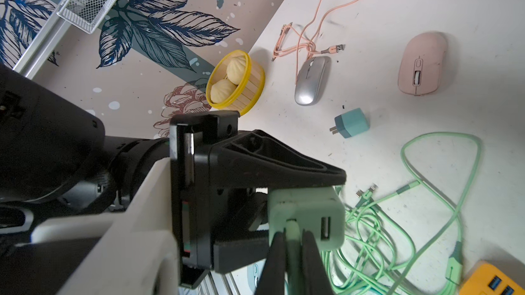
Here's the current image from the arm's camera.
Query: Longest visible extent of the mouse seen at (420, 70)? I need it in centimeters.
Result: 9.9 cm
